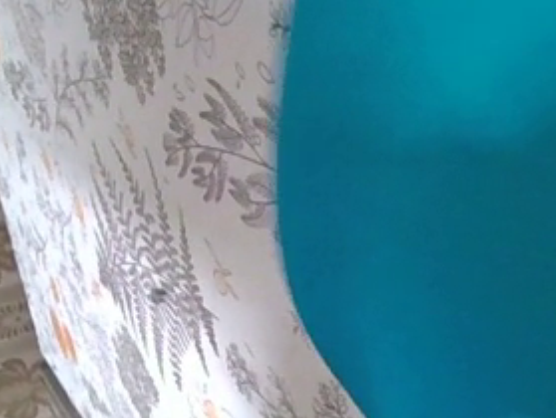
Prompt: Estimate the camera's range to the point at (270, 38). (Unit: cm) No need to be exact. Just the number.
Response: 16

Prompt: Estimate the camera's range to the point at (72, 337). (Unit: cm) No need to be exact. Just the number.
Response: 53

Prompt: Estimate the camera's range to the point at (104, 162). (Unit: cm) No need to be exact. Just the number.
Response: 32

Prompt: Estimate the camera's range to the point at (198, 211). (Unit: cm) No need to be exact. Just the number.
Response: 23

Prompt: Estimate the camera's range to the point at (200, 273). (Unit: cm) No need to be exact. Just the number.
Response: 25

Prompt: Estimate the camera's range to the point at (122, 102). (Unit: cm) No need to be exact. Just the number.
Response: 27

